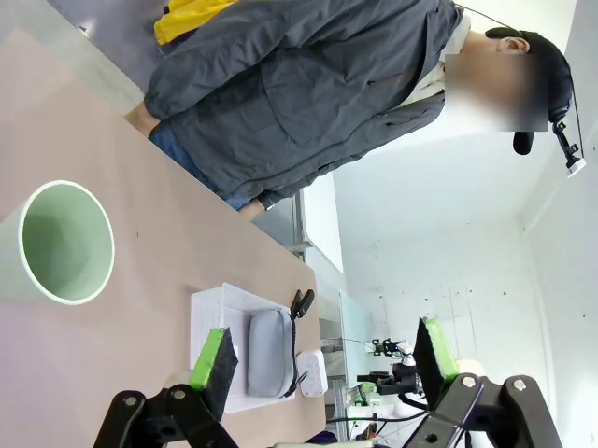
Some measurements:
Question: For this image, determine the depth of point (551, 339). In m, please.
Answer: 2.55

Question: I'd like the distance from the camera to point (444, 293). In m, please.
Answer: 3.21

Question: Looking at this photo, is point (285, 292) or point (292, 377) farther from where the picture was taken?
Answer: point (285, 292)

